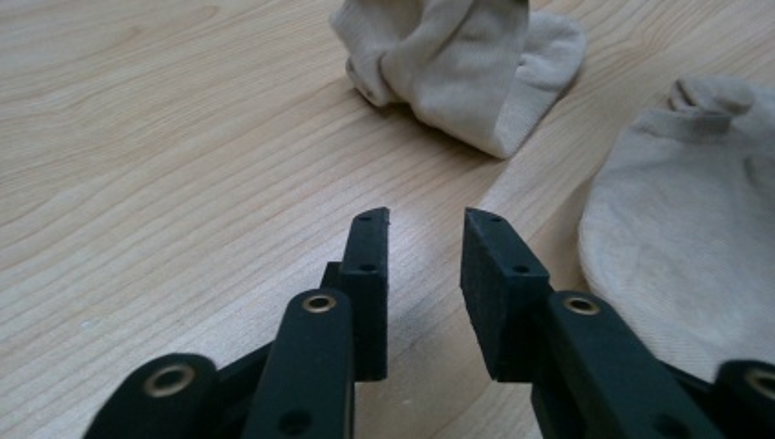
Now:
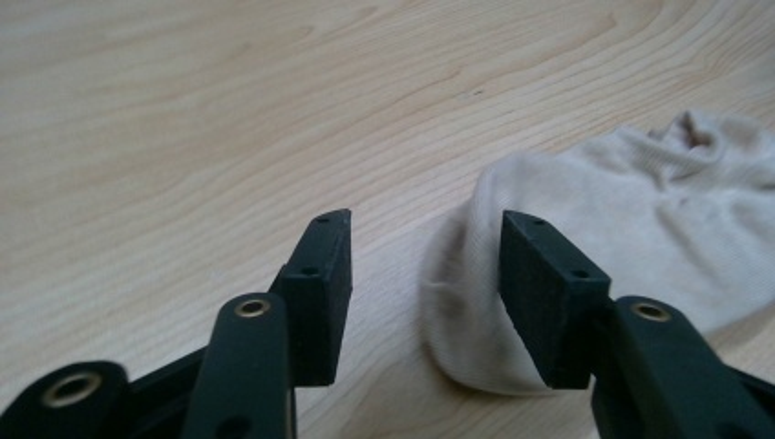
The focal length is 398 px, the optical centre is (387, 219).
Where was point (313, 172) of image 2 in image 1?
[219, 181]
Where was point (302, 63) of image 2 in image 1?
[206, 49]
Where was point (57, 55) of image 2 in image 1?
out of view
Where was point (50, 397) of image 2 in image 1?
on the gripper
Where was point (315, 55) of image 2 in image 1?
[221, 40]
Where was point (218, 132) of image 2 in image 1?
[97, 137]
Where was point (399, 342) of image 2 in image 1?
hidden
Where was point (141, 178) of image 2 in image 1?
out of view
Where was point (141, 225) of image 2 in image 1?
out of view
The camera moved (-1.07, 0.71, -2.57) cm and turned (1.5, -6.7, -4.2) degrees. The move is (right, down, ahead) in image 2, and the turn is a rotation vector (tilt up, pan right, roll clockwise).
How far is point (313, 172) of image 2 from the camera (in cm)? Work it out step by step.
In image 1: (219, 181)
Lens distortion: small
Corrected for the turn = (219, 181) rotated by (-1.5, 6.7, 4.2) degrees = (274, 183)
Shift in x = 274 - 313 = -39 px
Pixels from centre = 274 - 387 = -113 px
Depth = (focal length * move right - pixels from centre * move ahead) / shift = (398 * (-1.07) - (-113) * (-2.57)) / (-39) = (-425.86 - 290.41) / (-39) = -716.27 / (-39) = 18.4 cm
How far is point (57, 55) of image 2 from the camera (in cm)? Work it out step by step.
In image 1: out of view, so can't triangulate
Depth by eye ~ 23.6 cm
